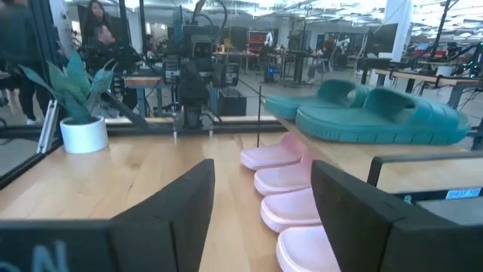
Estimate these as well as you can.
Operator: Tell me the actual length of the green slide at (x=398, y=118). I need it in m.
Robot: 0.236m.
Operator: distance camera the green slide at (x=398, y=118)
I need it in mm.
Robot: 340mm.
